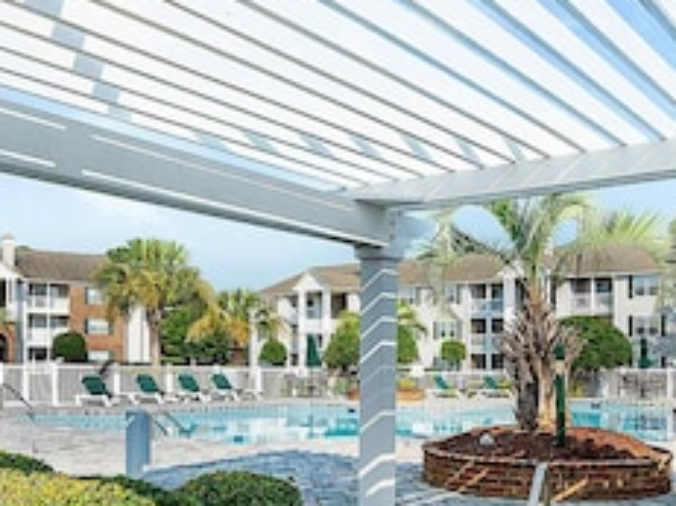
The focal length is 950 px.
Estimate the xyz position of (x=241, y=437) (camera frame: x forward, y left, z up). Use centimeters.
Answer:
(2042, 200, -386)

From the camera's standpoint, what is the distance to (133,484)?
27.2 ft

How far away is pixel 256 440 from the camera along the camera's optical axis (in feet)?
61.8

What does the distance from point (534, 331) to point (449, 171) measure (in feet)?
18.1

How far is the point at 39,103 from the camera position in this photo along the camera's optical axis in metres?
6.98

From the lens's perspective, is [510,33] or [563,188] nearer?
[510,33]

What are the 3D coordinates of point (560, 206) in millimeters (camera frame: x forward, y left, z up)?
(17356, -4119, 873)

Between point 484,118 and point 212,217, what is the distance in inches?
97.0

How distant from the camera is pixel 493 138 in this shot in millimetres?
7518

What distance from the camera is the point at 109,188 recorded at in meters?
6.49

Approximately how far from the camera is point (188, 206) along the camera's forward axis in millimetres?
7286

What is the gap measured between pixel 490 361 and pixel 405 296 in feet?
18.6

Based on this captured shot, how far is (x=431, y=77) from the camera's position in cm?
604

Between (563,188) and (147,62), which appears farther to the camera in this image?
(563,188)

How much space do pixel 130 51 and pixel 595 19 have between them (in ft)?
8.34

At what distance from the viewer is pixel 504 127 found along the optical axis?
6.99 meters

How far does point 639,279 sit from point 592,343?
19.3 meters

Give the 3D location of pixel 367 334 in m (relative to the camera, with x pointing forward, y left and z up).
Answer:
(9.70, -0.31, -0.82)

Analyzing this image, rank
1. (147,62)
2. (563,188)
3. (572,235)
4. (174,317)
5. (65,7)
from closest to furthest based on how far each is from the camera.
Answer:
(65,7) < (147,62) < (563,188) < (572,235) < (174,317)

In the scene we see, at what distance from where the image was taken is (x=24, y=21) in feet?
16.2

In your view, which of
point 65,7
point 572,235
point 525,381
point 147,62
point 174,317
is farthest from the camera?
point 174,317

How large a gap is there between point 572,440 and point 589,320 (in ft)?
63.5

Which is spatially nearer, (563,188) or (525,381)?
(563,188)
